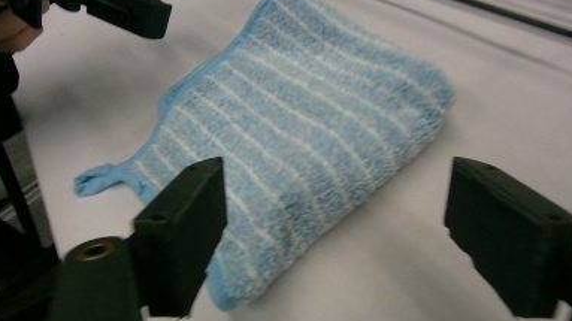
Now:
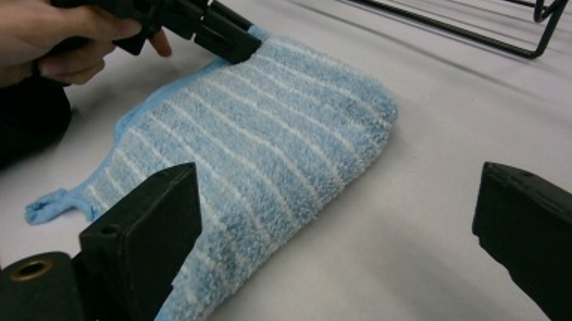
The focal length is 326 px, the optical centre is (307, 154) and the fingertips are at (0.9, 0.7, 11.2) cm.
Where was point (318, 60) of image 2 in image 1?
[371, 43]
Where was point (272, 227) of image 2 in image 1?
[328, 208]
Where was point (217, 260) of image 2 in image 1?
[276, 237]
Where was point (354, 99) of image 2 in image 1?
[410, 83]
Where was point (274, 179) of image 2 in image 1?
[331, 161]
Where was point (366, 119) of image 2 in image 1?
[423, 104]
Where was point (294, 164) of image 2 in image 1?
[351, 147]
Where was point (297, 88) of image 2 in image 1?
[348, 70]
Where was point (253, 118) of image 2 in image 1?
[305, 100]
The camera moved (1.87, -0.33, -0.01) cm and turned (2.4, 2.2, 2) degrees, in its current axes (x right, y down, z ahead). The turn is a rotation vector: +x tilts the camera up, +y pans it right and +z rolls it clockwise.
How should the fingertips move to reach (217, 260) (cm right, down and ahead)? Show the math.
Match in image 1: (276, 237)
Lens distortion: small
Corrected for the turn = (276, 237) rotated by (-2.4, -2.2, -2) degrees = (266, 253)
Parallax in x = 266 - 217 = 49 px
Pixels from centre = 266 - 307 = -41 px
Depth = (focal length * move right - pixels from centre * move ahead) / parallax = (326 * 1.87 - (-41) * (-0.01)) / 49 = (609.62 - 0.41) / 49 = 609.21 / 49 = 12.4 cm
Right of the camera = (x - centre x) * depth / focal length = (217 - 307) * 12.4 / 326 = -3.4 cm
Down from the camera = (y - centre y) * depth / focal length = (260 - 154) * 12.4 / 326 = 4.0 cm
Offset = (right, down, depth) - fingertips = (-3.4, 4.0, 12.4) - (0.9, 0.7, 11.2) = (-4.3, 3.3, 1.2) cm
Between the fingers? no
